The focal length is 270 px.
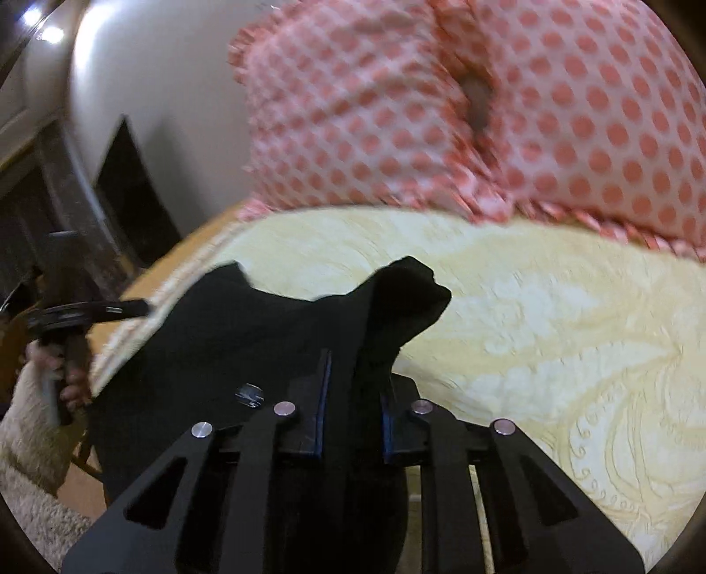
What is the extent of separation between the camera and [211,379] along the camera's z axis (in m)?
0.176

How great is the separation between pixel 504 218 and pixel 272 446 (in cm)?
30.1

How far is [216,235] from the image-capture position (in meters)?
0.523

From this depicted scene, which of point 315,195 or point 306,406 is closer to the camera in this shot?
point 306,406

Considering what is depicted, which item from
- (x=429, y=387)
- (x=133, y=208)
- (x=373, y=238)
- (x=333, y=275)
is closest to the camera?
(x=429, y=387)

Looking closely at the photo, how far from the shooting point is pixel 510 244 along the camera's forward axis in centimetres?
23.4

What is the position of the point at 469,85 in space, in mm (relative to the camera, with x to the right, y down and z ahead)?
(177, -308, 302)

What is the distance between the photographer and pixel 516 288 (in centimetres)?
19.0

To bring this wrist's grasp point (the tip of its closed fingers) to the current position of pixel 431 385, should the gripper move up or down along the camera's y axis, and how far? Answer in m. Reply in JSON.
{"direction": "down", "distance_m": 0.022}

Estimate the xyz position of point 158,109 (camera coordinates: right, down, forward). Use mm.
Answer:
(-718, -656, 646)

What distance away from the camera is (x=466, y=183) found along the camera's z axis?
29.6cm

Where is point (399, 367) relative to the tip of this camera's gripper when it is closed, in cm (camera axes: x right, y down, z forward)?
(2.9, 1.5, 4.0)

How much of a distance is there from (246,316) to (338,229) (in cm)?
18.8

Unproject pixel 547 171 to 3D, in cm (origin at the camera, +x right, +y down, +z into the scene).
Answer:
(21.9, -13.1, 22.8)

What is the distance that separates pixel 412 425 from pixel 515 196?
30.4cm

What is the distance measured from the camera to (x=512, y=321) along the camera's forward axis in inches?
6.62

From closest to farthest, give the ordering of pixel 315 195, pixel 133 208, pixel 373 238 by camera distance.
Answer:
pixel 373 238
pixel 315 195
pixel 133 208

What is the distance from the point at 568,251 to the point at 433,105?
0.246 meters

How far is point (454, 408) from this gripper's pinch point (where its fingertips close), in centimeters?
6.4

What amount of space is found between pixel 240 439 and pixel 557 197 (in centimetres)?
34.7

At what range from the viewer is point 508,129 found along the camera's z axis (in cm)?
25.7

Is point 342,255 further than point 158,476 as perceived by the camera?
Yes

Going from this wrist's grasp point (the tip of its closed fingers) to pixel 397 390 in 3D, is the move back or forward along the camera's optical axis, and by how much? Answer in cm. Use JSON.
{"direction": "back", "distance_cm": 4.0}

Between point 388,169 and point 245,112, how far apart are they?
0.472 m

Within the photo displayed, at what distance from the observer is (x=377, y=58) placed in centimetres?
27.9

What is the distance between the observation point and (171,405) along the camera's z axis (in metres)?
0.166

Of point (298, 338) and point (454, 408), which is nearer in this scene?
point (454, 408)
